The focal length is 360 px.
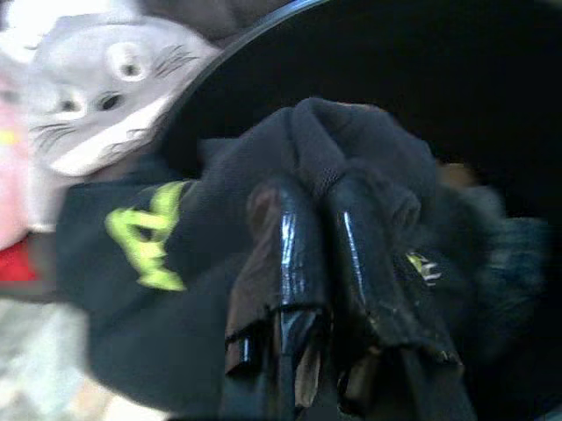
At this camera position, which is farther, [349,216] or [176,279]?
[176,279]

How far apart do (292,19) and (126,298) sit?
0.21 m

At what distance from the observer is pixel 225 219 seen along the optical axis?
124 mm

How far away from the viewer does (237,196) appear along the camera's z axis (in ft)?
0.40

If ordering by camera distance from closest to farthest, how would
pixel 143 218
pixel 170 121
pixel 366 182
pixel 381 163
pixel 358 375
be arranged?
pixel 358 375 → pixel 366 182 → pixel 381 163 → pixel 143 218 → pixel 170 121

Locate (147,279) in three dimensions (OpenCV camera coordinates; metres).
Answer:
(-0.059, 0.033, 0.156)

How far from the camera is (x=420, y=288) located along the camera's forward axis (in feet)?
0.20

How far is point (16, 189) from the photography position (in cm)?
64.5

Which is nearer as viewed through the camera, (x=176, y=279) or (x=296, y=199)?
(x=296, y=199)

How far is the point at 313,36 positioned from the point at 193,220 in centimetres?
19.7

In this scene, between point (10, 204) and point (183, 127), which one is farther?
point (10, 204)

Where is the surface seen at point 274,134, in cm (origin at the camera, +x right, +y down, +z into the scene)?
(-0.2, -2.3, 11.7)

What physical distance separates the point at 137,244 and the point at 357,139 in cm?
10.8

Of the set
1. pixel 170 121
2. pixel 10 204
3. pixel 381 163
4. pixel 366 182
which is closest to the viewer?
pixel 366 182

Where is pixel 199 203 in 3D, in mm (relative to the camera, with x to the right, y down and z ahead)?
(-29, 0, 128)

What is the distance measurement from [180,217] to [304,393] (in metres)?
0.09

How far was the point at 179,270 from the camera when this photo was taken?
0.460 feet

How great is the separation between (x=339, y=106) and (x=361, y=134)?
0.01 m

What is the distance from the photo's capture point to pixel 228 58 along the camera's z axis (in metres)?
0.26

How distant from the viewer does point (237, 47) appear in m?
0.26

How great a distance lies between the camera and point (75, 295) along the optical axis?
0.590 ft

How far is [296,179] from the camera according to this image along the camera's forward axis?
0.08 meters
